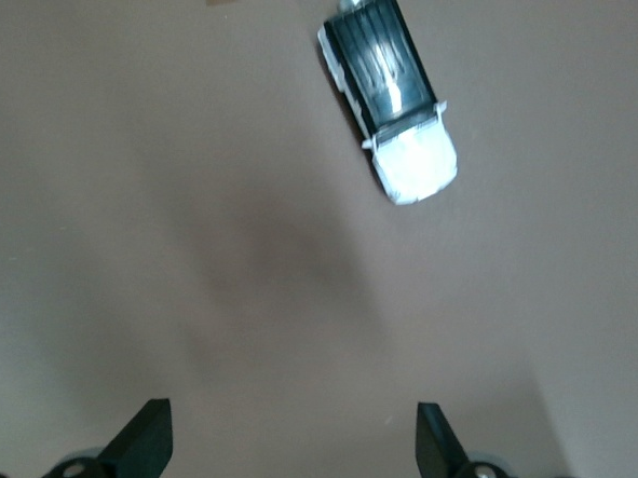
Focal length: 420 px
With respect to the gripper, is the jeep at (393, 103) located on the left or on the right?
The side of the gripper that the jeep at (393, 103) is on is the right.
Ignoring left-right and up-down, how far ahead of the fingers along the tool axis is the jeep at (393, 103), in cm?
The approach depth from the fingertips to the jeep at (393, 103) is about 11.1cm.
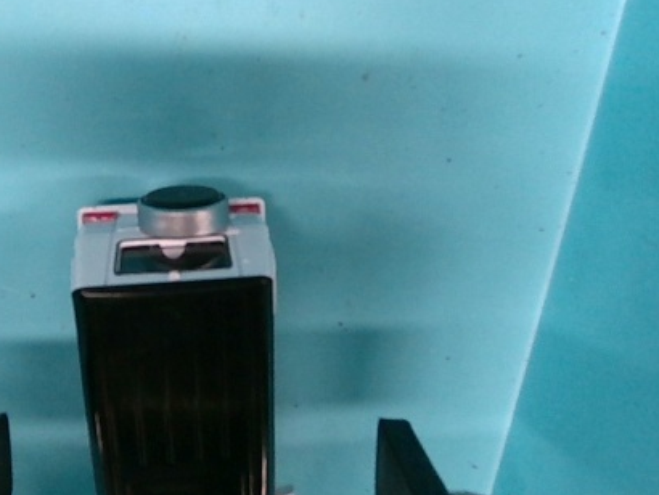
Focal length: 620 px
Ignoring left-right and up-down, how far ahead of the fingers along the tool axis is the turquoise bin at (204, 29), in cm?
The approach depth from the fingertips to the turquoise bin at (204, 29) is about 1.3cm.
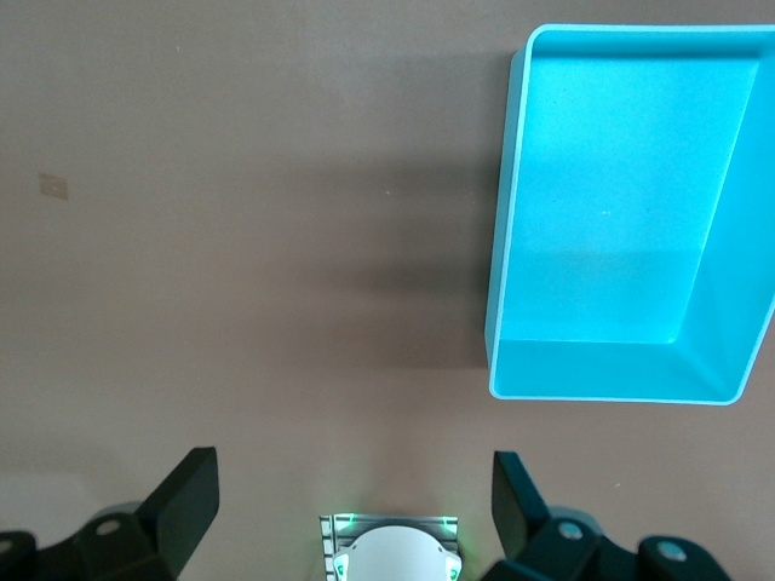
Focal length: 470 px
Ignoring left-right and up-down, how far ahead of the fingers along the tool axis is the bin at (606, 370), in cm?
The approach depth from the fingertips to the bin at (606, 370) is about 31.5cm.
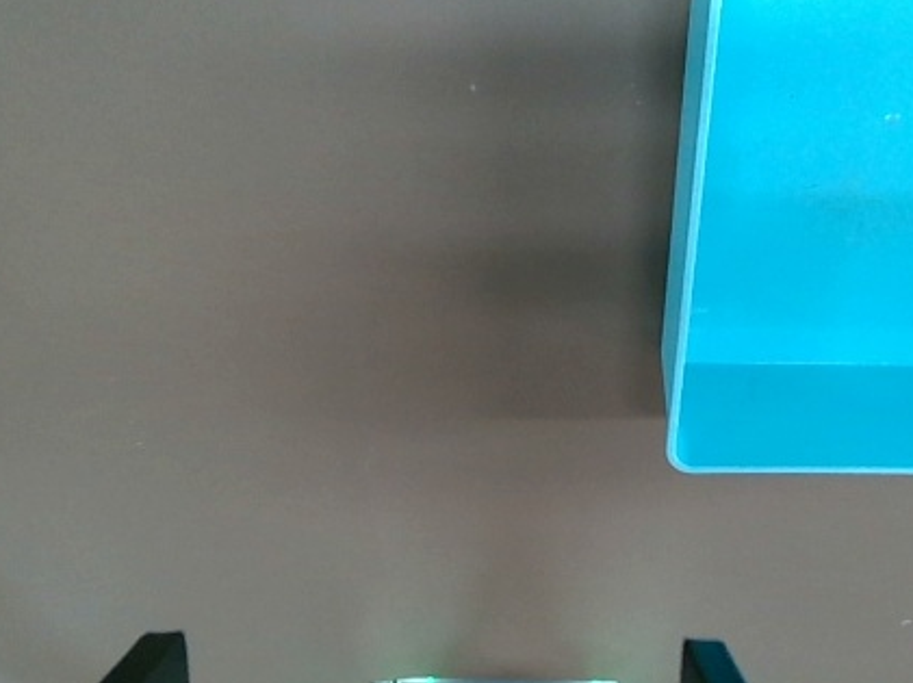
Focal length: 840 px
Ignoring left-right and up-down, how far ahead of the fingers along the tool axis is the turquoise bin at (881, 443), in cm?
The approach depth from the fingertips to the turquoise bin at (881, 443) is about 28.1cm.
